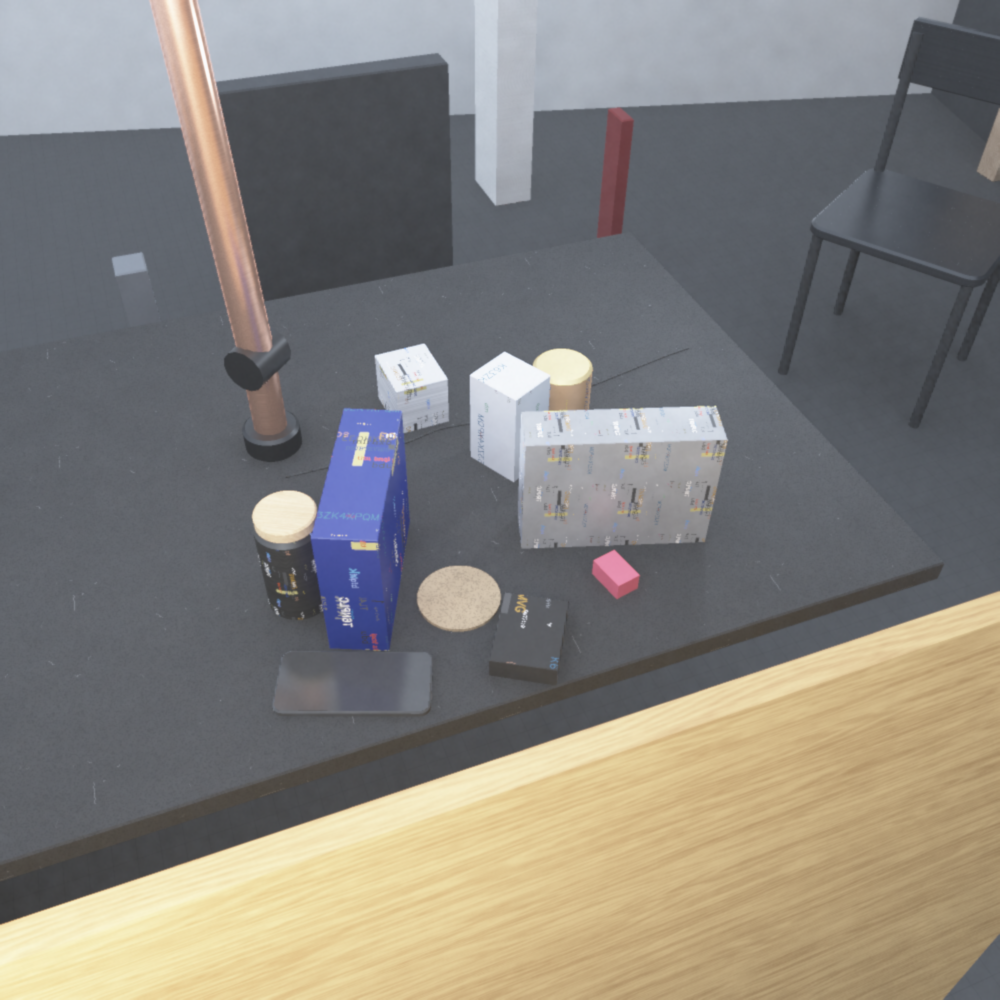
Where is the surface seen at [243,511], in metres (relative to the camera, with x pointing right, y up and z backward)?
(-0.309, -0.014, -1.206)

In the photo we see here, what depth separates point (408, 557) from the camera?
45.46 inches

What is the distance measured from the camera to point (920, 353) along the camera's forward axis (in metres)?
2.903

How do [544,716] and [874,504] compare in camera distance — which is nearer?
[874,504]

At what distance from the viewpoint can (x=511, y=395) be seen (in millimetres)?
1163

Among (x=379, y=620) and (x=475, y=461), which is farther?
(x=475, y=461)

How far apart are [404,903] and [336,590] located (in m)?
0.448

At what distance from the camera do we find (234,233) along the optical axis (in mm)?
1067

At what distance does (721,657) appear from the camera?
210.6cm

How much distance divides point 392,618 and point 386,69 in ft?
5.882

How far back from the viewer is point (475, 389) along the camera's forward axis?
119.9 centimetres

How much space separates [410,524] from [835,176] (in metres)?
3.104

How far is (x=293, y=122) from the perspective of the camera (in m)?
2.416

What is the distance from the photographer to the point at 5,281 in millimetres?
3120

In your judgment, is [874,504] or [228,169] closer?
[228,169]

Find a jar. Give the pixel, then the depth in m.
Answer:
[288, 553], 1.006 m

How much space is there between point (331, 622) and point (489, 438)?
1.080 ft

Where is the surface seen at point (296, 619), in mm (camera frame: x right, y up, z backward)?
(-219, -129, -1078)
